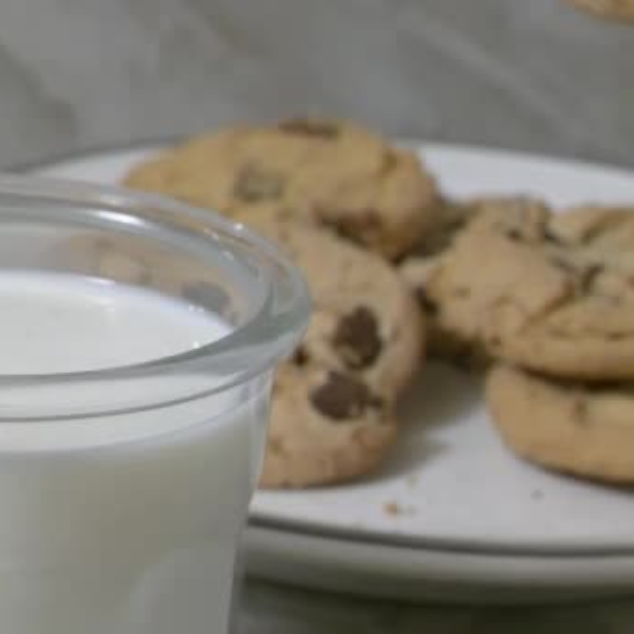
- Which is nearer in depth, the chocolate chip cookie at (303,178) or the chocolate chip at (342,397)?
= chocolate chip
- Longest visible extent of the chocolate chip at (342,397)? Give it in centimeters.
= 1.1
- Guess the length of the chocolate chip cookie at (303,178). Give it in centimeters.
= 5.6
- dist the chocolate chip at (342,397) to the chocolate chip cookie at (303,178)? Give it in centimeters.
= 6.9
